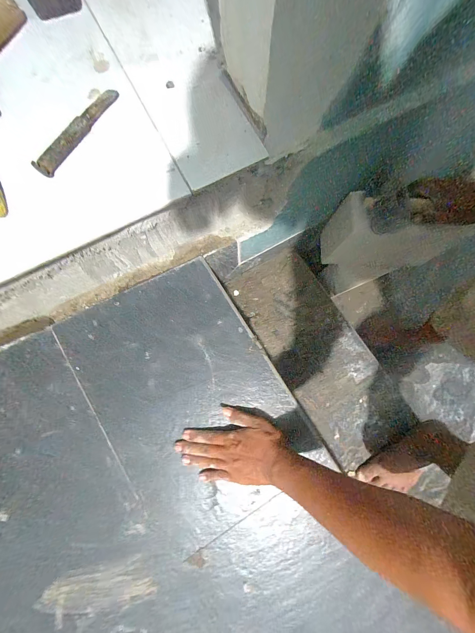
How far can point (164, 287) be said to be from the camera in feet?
1.707

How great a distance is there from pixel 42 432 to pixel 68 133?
496 mm

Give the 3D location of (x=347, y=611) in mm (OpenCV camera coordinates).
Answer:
(185, 496, 429)

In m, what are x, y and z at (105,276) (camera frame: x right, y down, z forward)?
(-0.257, -0.079, 0.495)

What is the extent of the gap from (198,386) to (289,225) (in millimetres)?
429

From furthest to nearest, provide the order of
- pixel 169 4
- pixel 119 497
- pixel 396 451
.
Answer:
pixel 396 451
pixel 119 497
pixel 169 4

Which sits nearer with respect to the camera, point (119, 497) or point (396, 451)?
point (119, 497)

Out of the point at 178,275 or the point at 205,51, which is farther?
the point at 178,275

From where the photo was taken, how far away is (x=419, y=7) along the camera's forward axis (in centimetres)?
29.5

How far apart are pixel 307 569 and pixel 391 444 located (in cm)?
36.7

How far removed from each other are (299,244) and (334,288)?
0.185 m

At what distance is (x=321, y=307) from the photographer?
74.0 cm

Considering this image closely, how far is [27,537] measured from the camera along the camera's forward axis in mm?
444

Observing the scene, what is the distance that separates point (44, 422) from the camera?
478 mm

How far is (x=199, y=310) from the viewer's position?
51.6 cm

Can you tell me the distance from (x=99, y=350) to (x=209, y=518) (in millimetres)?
365

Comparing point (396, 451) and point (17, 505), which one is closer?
point (17, 505)

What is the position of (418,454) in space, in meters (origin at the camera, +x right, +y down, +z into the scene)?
(0.446, 0.342, 0.629)

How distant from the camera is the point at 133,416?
0.478m

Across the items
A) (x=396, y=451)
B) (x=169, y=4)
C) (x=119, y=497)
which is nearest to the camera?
(x=169, y=4)

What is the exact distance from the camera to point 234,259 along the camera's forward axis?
624 mm

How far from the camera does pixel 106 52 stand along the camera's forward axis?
378 mm

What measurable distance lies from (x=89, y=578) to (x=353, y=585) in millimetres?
447
